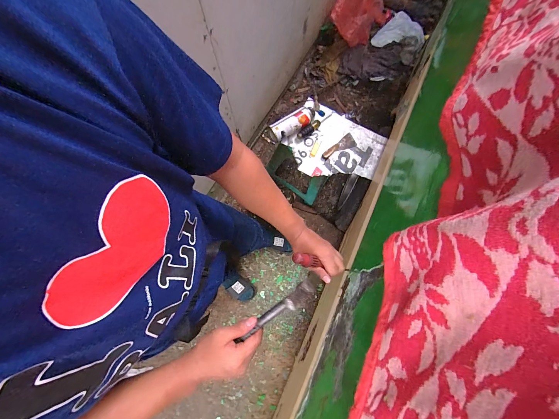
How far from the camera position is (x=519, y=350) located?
21.0 cm

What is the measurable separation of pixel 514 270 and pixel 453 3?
1212 mm

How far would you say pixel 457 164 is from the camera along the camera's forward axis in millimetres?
376

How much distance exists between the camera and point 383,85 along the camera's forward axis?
1.380 m

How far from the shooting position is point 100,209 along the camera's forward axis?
188 mm

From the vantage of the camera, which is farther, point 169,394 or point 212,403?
point 212,403

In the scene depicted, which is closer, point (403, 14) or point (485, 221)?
point (485, 221)

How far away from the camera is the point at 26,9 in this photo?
0.469ft

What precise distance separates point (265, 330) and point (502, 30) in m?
1.310

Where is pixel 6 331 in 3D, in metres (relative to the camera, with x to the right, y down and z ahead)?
(-0.171, 0.076, 0.155)

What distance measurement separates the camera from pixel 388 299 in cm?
36.2

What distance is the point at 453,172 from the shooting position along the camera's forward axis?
38.1 centimetres

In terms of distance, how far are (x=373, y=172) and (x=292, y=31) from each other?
746 mm

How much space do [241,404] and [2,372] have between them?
4.238 ft

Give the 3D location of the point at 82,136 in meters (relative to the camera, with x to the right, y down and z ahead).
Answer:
(-0.134, -0.050, 0.168)

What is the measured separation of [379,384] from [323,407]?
0.640 feet

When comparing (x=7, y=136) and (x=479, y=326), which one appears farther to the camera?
(x=479, y=326)

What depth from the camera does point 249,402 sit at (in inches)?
45.78

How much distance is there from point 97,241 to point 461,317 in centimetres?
35.4

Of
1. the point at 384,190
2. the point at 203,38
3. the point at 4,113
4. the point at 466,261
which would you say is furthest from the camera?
the point at 384,190

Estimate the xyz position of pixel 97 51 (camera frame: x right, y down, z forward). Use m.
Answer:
(-0.127, -0.110, 0.172)

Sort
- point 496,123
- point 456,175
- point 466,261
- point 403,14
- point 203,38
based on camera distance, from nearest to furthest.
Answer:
point 466,261 < point 496,123 < point 456,175 < point 203,38 < point 403,14

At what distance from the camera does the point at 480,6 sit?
95.6 centimetres
